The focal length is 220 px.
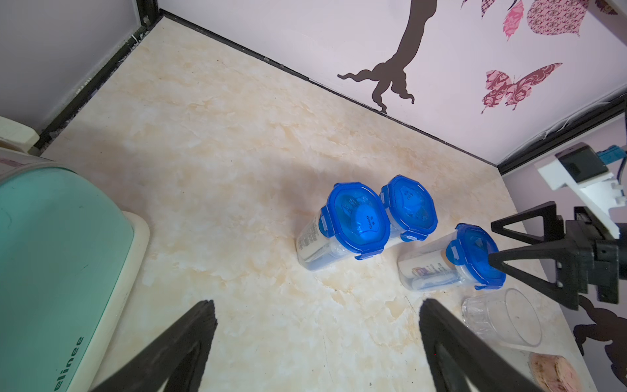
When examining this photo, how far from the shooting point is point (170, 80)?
40.0cm

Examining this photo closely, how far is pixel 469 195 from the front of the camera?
0.632 meters

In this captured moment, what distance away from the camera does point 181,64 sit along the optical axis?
1.396ft

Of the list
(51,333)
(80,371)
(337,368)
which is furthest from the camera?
(337,368)

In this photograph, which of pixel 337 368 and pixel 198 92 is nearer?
pixel 337 368

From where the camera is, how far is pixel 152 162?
33.0cm

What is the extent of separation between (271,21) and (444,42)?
419mm

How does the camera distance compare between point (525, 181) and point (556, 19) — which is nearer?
point (556, 19)

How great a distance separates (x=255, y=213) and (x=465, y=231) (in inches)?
12.65

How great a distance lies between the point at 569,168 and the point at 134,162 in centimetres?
54.0

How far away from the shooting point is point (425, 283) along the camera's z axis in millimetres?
379

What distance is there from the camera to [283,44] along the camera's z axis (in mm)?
535

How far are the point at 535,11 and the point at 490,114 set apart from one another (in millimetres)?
264

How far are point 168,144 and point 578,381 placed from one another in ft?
2.273

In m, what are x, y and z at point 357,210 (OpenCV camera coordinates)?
(0.052, 0.015, 0.256)

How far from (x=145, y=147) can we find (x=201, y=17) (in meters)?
0.350

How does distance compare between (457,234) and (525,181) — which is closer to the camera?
(457,234)

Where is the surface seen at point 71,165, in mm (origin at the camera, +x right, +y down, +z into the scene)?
(-317, -38, 291)

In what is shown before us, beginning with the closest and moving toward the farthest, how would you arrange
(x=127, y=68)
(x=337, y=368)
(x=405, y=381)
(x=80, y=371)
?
(x=80, y=371), (x=337, y=368), (x=405, y=381), (x=127, y=68)

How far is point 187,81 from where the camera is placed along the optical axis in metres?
0.413

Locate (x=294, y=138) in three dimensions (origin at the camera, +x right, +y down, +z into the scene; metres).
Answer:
(-0.038, -0.113, 0.461)

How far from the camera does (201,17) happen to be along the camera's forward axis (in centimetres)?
49.4

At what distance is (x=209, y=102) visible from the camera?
0.414 metres
